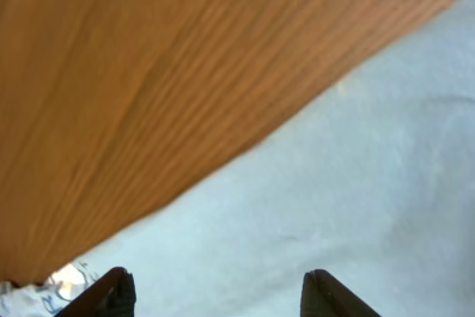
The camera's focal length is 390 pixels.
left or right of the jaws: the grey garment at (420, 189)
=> right
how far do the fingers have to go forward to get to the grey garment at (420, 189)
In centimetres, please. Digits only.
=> 9.4
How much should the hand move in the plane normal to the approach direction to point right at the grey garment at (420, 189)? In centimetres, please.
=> 10.0 to the right; 2.8 down
